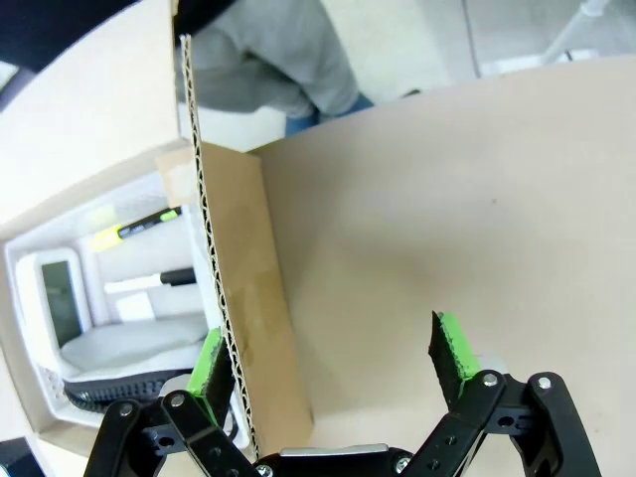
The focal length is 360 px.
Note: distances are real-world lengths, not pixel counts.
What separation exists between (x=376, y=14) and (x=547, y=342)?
1048 mm

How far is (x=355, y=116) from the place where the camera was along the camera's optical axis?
0.255 metres

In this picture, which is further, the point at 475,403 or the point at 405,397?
the point at 405,397

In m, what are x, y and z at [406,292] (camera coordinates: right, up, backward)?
(0.067, -0.031, -0.250)

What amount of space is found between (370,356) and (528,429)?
182mm

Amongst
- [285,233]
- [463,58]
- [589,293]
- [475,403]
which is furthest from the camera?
[463,58]

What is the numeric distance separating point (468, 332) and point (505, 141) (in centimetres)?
13.6

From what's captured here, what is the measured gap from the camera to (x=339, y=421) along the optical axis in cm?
27.5

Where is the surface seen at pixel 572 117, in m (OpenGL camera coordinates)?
(0.183, 0.093, -0.196)

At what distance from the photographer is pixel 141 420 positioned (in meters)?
0.087

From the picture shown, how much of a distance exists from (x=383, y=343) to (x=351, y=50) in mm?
964

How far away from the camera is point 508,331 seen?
225mm

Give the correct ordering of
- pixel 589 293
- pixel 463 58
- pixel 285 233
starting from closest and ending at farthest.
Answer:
1. pixel 589 293
2. pixel 285 233
3. pixel 463 58

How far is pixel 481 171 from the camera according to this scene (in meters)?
0.226

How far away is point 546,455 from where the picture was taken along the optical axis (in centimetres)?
6.9

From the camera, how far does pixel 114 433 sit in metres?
0.078

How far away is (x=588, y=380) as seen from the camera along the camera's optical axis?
200 mm

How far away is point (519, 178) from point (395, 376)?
169 mm

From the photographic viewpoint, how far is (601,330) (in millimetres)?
197

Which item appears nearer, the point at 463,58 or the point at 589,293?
the point at 589,293

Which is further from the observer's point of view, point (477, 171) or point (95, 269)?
point (95, 269)

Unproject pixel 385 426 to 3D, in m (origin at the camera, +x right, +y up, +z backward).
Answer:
(0.058, -0.141, -0.262)

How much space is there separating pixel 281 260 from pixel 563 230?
8.33 inches
